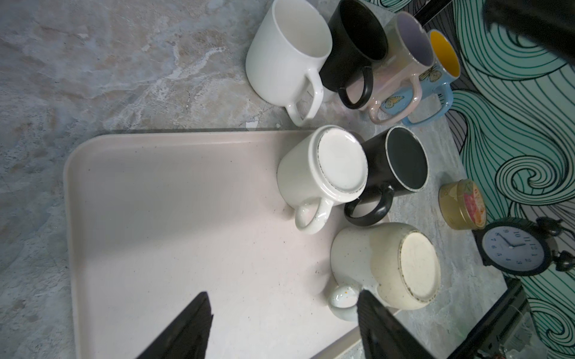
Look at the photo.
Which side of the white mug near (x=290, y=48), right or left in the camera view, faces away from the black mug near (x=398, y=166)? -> left
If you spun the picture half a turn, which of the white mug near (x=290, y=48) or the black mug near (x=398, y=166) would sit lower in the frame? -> the white mug
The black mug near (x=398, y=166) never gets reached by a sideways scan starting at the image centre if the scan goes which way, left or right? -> left
